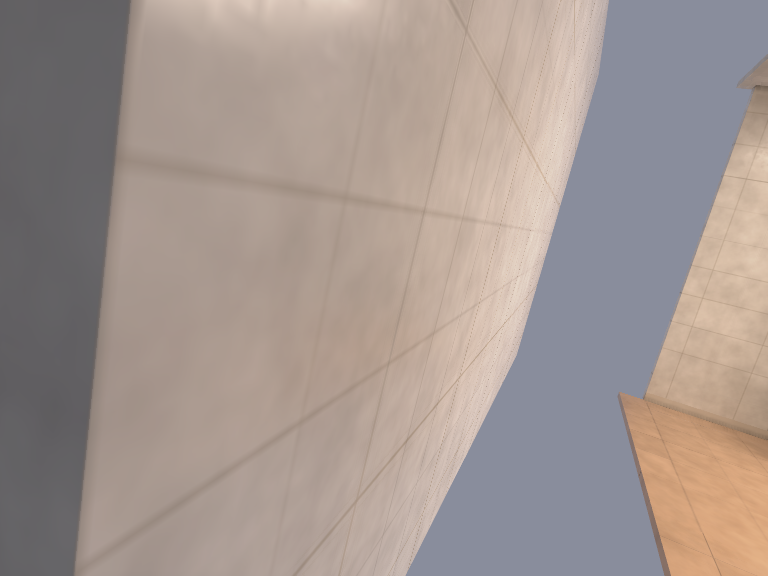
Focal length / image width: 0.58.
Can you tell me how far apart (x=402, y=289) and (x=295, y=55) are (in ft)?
1.353

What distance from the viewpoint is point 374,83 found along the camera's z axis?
1.441 ft

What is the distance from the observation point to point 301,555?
0.611m

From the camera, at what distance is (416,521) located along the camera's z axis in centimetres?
148.1

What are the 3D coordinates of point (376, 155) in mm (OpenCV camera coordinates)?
(-8, -141, 486)

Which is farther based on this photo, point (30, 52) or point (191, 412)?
point (191, 412)

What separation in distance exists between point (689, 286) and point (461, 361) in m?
3.398

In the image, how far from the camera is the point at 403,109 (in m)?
0.516

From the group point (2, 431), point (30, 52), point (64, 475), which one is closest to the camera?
point (30, 52)

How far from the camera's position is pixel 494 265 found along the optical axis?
1.492 meters

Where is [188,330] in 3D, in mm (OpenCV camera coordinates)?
(-130, 28, 303)

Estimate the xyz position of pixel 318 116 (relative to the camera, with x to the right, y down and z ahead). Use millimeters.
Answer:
(-53, -139, 370)

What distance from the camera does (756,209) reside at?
3.637 m

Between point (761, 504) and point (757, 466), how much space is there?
2.188 ft

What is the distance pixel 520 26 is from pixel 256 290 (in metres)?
0.849

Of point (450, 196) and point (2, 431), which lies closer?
point (2, 431)

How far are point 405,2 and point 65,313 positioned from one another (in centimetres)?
40.7

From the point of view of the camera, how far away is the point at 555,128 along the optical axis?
2037mm

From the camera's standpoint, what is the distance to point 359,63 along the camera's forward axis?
405 mm

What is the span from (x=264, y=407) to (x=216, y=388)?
81mm

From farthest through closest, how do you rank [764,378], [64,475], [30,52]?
[764,378] → [64,475] → [30,52]

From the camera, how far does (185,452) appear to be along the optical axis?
335 millimetres
